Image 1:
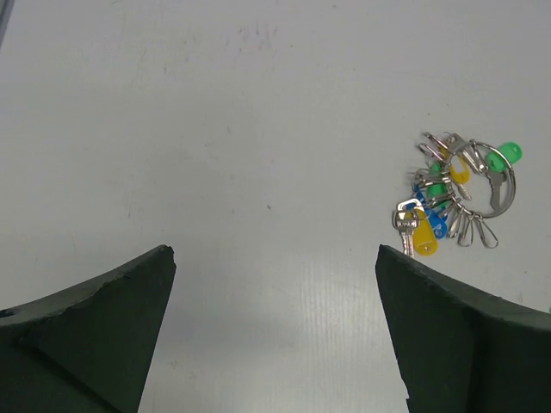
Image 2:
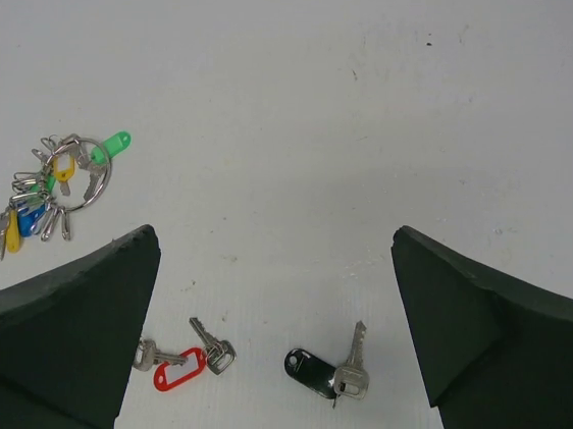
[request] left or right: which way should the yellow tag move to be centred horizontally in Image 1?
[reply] Left
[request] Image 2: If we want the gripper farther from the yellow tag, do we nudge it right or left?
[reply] Right
